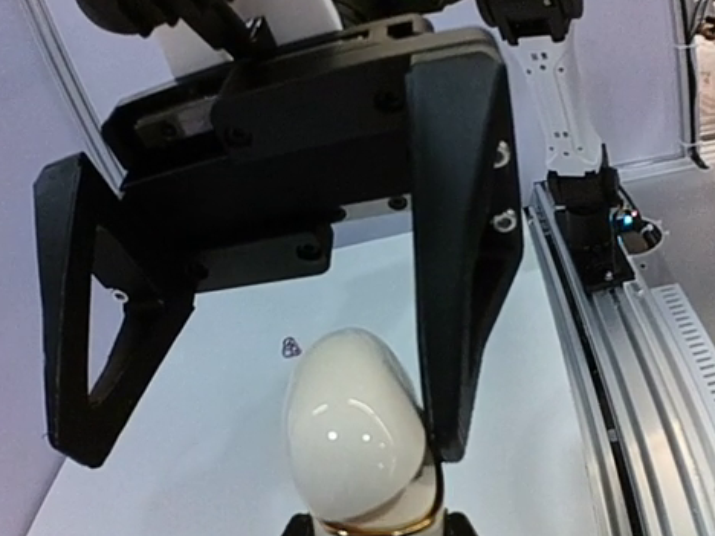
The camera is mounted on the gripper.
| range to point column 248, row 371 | 707 millimeters. |
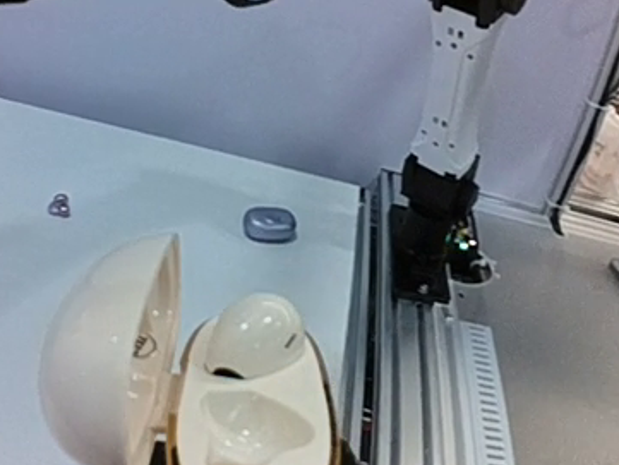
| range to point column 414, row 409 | 520 millimeters. |
